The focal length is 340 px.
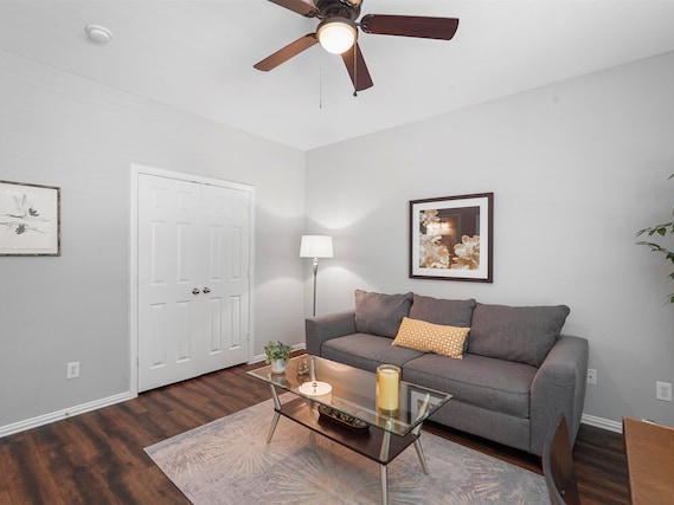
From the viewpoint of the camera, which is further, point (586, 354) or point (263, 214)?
point (263, 214)

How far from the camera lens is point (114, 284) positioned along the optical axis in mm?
2880

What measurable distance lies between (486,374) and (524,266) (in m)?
1.10

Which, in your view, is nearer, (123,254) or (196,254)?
(123,254)

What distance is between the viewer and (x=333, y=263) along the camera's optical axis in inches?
171

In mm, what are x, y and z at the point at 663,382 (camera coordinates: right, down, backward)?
(2240, 894, -2405)

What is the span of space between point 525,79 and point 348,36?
182 centimetres

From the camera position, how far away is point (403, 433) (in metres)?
1.62

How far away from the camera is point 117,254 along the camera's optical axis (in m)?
2.90

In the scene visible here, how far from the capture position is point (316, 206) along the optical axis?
4502 mm

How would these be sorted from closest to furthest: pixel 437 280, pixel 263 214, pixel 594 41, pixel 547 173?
pixel 594 41 < pixel 547 173 < pixel 437 280 < pixel 263 214

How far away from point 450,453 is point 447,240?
1848mm

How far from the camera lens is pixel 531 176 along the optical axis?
2927 mm

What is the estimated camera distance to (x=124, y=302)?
295 centimetres

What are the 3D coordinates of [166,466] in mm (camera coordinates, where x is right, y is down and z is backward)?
(-1030, 1291, -2027)

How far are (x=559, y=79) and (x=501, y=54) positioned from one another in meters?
0.72

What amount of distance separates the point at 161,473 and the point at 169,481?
10cm

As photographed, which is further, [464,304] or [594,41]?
[464,304]

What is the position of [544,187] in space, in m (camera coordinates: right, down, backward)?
(1.71, -0.54, -2.87)

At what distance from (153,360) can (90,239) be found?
122cm

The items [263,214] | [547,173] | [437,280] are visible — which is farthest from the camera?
[263,214]

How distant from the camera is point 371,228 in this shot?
3.97 metres

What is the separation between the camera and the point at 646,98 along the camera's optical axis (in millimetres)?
2487
